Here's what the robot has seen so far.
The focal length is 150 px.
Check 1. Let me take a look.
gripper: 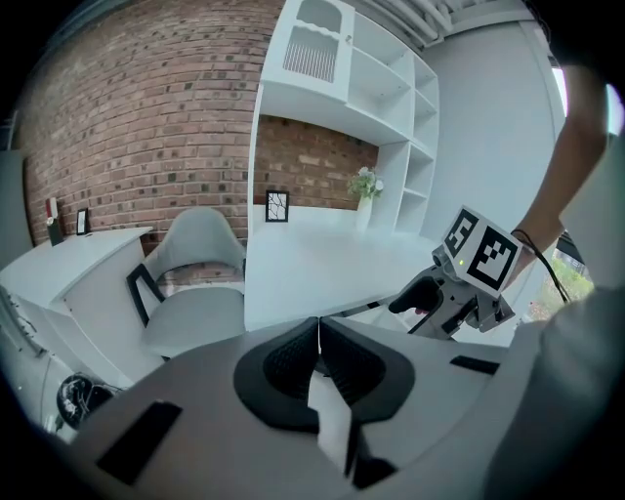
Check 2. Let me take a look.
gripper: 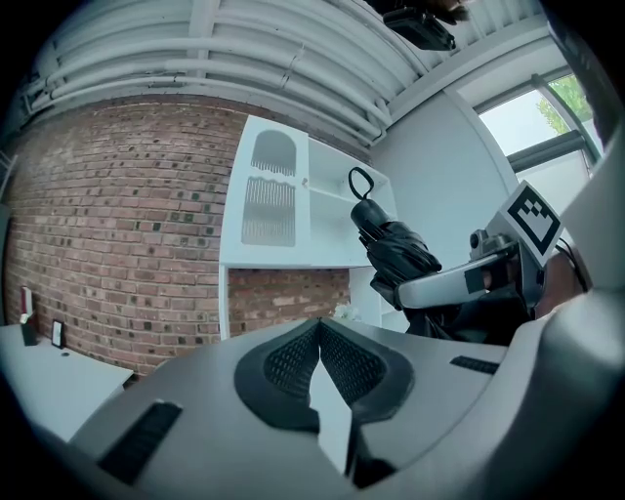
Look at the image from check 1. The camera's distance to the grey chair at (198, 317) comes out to four hundred sixty millimetres.
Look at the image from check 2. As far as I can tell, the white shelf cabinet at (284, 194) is five hundred twenty-five millimetres from the camera.
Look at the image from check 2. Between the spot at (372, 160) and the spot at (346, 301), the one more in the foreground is the spot at (346, 301).
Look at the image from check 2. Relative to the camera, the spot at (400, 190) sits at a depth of one thousand two hundred sixty-six millimetres.
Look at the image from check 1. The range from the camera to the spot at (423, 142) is seven hundred four millimetres.
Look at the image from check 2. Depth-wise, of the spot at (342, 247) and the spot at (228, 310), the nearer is the spot at (228, 310).
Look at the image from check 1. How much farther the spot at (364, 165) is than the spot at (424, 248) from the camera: two hundred sixty-eight millimetres.
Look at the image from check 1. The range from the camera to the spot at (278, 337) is seventy-four millimetres.
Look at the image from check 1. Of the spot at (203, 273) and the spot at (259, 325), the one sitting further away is the spot at (203, 273).
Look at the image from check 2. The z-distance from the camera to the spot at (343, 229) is nine hundred sixty-five millimetres.
